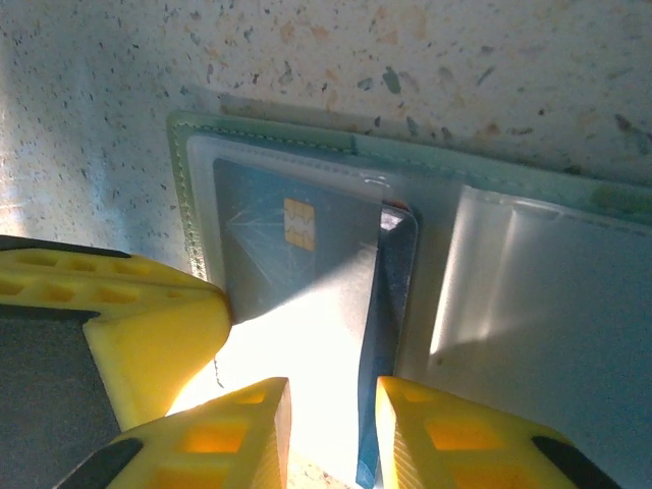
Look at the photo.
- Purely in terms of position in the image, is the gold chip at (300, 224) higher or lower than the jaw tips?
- higher
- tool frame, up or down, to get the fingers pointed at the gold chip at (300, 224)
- up
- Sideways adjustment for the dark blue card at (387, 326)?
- right by 1.2 centimetres
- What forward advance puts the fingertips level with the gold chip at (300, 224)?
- roughly 1.7 centimetres
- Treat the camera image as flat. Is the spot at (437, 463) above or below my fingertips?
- below
